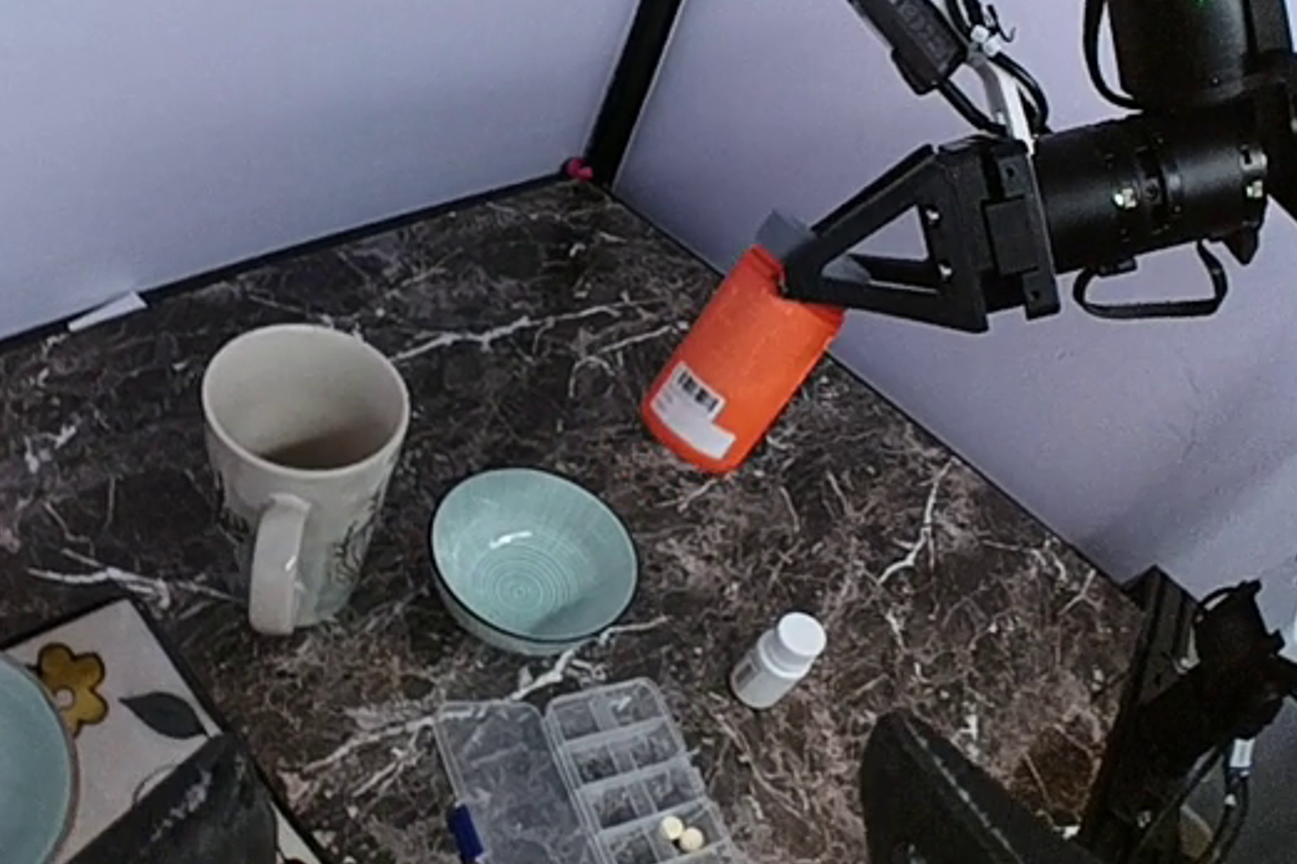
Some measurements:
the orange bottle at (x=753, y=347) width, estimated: 5.1 cm.
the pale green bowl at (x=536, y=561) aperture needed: 10.8 cm.
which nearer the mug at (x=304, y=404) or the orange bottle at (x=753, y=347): The orange bottle.
